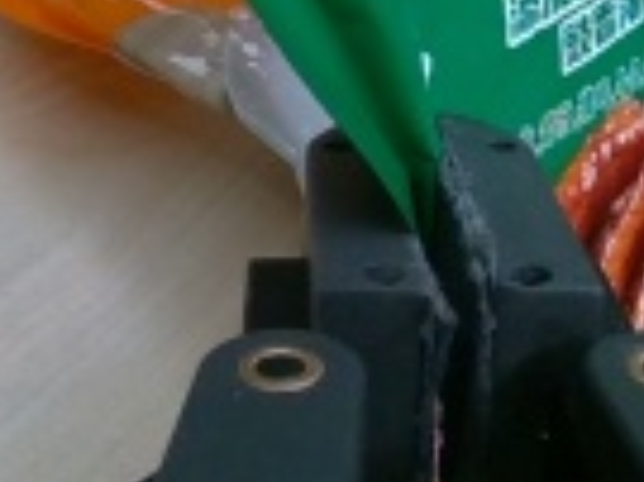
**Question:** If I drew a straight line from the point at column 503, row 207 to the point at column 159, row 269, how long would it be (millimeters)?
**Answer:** 117 mm

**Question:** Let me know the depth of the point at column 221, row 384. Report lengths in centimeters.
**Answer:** 7.2 cm

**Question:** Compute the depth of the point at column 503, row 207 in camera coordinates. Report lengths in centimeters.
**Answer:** 9.1 cm

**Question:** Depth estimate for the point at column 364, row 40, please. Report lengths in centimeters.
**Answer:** 8.9 cm

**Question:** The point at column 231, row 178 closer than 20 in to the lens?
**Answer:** Yes

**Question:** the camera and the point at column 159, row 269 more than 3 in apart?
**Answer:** Yes

